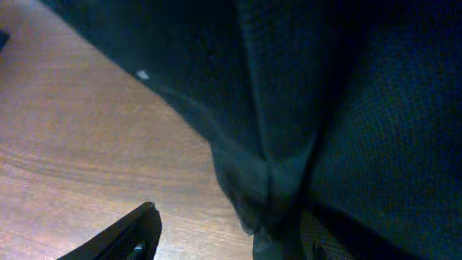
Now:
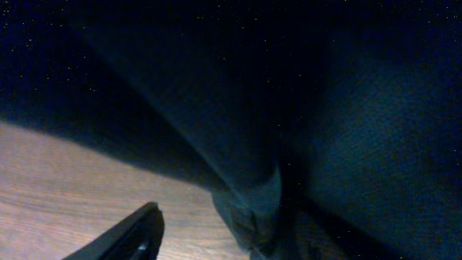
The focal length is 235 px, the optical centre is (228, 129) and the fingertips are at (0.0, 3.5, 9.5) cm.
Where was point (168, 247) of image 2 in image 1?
[177, 213]
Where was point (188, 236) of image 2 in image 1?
[197, 203]
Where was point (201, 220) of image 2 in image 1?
[211, 189]
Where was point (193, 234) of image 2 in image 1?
[202, 201]
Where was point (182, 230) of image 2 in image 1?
[191, 197]
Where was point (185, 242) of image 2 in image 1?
[194, 209]
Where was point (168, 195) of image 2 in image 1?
[177, 162]
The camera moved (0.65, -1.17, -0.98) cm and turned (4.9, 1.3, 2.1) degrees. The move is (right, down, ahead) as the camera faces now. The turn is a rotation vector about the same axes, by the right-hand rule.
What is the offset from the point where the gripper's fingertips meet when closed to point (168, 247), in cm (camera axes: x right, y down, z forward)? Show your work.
Same point in image 1: (177, 213)
Lens distortion: small
With the camera's turn undone = (177, 213) rotated by (-4.9, -1.3, -2.1) degrees = (173, 239)
Disparity in y = 239 - 247 = -8 px, too small to triangulate
Depth ≈ 20.9 cm
Right of the camera = (x - centre x) * depth / focal length = (168 - 228) * 20.9 / 235 = -5.3 cm
Down from the camera = (y - centre y) * depth / focal length = (247 - 129) * 20.9 / 235 = 10.5 cm
Offset = (right, down, depth) - fingertips = (-5.3, 10.5, 20.9) - (0.0, 3.5, 9.5) = (-5.3, 7.0, 11.4) cm
Would closing now pinch that exact spot? no
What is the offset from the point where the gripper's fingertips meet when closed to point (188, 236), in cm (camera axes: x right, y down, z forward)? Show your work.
Same point in image 1: (197, 203)
Lens distortion: small
With the camera's turn undone = (197, 203) rotated by (-4.9, -1.3, -2.1) degrees = (194, 227)
Disparity in y = 227 - 236 = -9 px, too small to triangulate
Depth ≈ 20.9 cm
Right of the camera ≈ -3.7 cm
Down from the camera ≈ 9.6 cm
Offset = (right, down, depth) - fingertips = (-3.7, 9.6, 20.9) - (0.0, 3.5, 9.5) = (-3.7, 6.1, 11.4) cm
Would closing now pinch that exact spot? no
